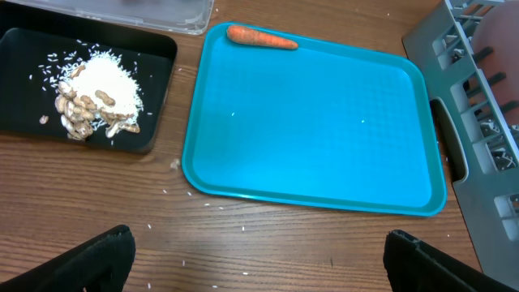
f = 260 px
what sideways move puts the gripper in line with the carrot @ x=242, y=35?
a: right 3.1 cm
b: left 3.1 cm
=> b
Would a 20 cm advance of the TCP along its approach vector fall short of the carrot @ x=242, y=35?
a: Yes
b: No
=> a
Wrist camera view: which way, up or down, to aim the gripper at the carrot @ x=242, y=35?
a: up
b: down
=> a
